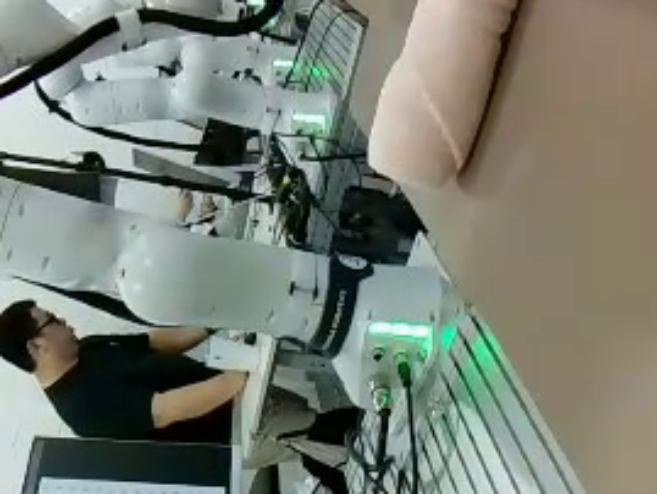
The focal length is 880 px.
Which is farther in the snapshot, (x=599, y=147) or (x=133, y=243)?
(x=133, y=243)

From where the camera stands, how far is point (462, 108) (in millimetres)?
662

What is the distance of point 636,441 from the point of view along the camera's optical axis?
38.9 centimetres

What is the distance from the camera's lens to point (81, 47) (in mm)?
1059

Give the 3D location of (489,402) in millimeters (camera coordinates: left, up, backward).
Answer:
(-170, -159, -900)

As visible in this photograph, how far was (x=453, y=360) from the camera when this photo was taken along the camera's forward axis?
1026 mm

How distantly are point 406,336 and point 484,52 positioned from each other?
0.481 metres

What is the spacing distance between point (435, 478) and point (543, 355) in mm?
524

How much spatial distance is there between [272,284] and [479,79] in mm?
468

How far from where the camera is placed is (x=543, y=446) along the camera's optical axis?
0.773 meters

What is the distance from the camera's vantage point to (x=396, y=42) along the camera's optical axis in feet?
3.273

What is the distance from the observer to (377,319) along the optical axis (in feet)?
3.515

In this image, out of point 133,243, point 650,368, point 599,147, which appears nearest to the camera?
point 650,368

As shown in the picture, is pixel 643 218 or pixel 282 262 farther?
pixel 282 262

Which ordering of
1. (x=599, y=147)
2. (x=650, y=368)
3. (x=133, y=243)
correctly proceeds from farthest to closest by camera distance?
(x=133, y=243), (x=599, y=147), (x=650, y=368)

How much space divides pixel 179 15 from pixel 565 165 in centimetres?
71.2

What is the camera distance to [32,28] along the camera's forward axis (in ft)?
3.361

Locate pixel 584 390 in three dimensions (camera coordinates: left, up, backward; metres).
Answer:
(-0.136, -0.072, -0.447)

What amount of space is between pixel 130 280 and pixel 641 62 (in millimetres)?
701

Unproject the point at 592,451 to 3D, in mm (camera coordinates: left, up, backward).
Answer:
(-135, -100, -426)

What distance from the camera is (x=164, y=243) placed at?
1.020m

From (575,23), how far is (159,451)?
113.1cm
